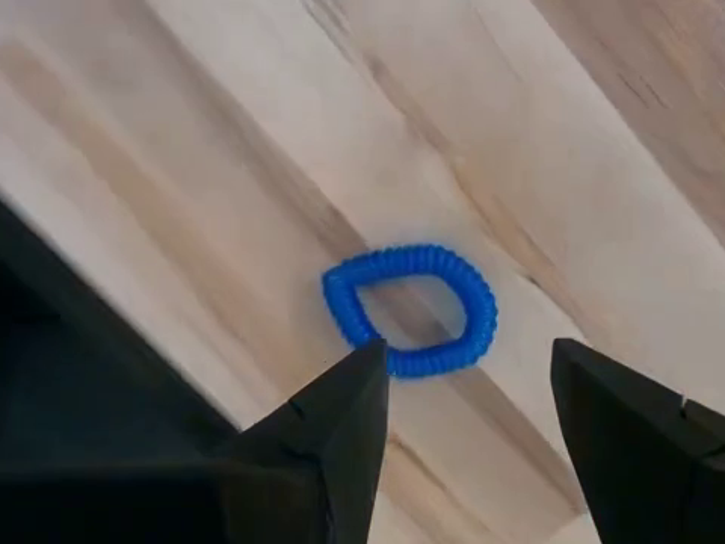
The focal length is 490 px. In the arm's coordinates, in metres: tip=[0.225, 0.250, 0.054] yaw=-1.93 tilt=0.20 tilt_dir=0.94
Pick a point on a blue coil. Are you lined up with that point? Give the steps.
Blue coil: at (425, 259)
Going straight down, the gripper lands at: (497, 271)
Error right in the image ≈ -0.024 m
Error up in the image ≈ 0.006 m
Image right, in the arm's axes = (cos(yaw), sin(yaw)) = (cos(-1.93), sin(-1.93)) = (-0.352, -0.936)
Image up, in the arm's axes = (-sin(yaw), cos(yaw)) = (0.936, -0.352)
Move = error right * image right + error up * image up = -0.024 * (-0.352, -0.936) + 0.006 * (0.936, -0.352) = (0.014, 0.020) m
Goal = tip + move = (0.225, 0.250) + (0.014, 0.020) = (0.239, 0.270) m
Length of the move = sqrt(0.014^2 + 0.020^2) = 0.024 m
Lined up (within 0.02 m)? 0.024 >= 0.02, so no
